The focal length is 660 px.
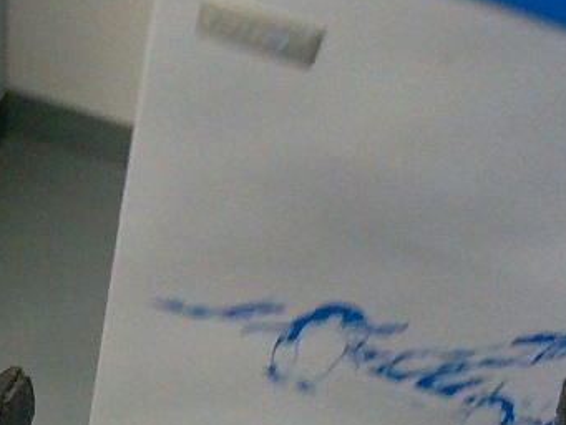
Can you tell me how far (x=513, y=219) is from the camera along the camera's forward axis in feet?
1.279

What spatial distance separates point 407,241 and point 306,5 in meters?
0.154

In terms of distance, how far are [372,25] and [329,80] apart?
35 mm

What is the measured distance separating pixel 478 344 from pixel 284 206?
0.172m

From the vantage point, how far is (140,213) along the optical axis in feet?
1.351

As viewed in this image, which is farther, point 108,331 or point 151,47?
point 108,331

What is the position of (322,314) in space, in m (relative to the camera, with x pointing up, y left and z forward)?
(-0.070, -0.027, 0.455)

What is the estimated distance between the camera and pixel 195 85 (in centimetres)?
35.7

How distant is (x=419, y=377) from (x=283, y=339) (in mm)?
104

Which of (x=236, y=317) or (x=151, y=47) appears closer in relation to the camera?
(x=151, y=47)

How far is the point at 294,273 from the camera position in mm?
433

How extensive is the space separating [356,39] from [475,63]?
0.060m

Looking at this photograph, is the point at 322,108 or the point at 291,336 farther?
the point at 291,336

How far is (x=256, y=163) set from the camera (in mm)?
382

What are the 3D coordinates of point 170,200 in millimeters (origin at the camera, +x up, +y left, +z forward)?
(7, 69, 403)

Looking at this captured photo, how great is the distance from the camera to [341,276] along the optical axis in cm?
43.0

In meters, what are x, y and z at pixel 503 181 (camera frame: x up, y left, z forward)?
(0.016, -0.121, 0.376)

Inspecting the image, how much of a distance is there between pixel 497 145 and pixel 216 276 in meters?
0.193

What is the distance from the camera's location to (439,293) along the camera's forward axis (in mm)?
430

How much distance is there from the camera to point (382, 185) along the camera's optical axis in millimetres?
383

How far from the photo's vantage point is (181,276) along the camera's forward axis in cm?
44.5
